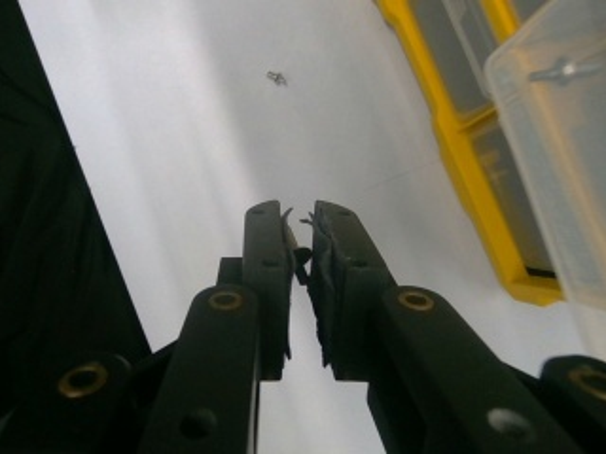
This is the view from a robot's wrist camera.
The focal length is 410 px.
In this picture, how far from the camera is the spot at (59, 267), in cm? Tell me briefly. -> In camera coordinates, the spot at (59, 267) has a depth of 36.9 centimetres.
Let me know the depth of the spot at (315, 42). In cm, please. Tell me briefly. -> In this image, the depth of the spot at (315, 42) is roughly 34.6 centimetres.
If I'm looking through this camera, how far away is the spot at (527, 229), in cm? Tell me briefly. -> The spot at (527, 229) is at a depth of 29.9 centimetres.
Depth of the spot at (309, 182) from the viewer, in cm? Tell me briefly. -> From the lens, the spot at (309, 182) is about 34.3 centimetres away.
